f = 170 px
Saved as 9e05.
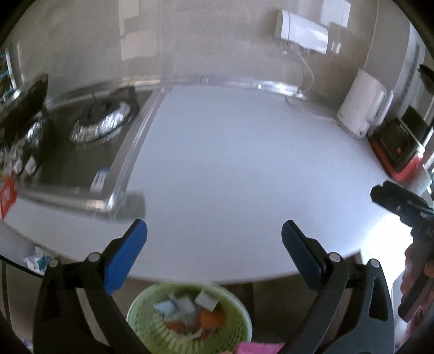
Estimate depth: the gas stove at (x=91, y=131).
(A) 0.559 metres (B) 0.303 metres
(B)
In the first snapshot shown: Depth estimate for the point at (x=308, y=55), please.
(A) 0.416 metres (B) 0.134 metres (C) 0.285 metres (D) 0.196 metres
(A)
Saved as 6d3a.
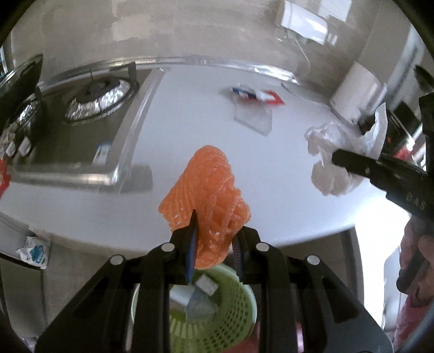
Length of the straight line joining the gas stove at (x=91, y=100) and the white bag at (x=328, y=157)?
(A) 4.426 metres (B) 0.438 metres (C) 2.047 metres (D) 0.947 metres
(B)
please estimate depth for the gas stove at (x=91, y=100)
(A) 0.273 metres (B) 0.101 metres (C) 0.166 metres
(A)
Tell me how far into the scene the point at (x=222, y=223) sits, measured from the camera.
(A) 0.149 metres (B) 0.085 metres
(B)
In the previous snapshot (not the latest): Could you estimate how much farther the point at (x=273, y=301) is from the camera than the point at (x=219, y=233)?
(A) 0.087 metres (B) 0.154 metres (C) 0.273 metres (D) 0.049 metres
(C)
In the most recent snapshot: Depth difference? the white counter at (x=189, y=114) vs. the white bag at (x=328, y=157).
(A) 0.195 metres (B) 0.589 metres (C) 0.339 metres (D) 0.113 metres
(A)
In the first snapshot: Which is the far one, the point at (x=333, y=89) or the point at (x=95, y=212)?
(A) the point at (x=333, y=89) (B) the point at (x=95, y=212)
(A)
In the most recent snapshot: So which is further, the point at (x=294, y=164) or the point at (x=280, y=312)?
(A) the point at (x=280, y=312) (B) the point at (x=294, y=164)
(B)
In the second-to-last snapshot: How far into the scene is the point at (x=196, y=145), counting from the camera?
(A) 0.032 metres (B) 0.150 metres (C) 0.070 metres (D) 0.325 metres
(D)
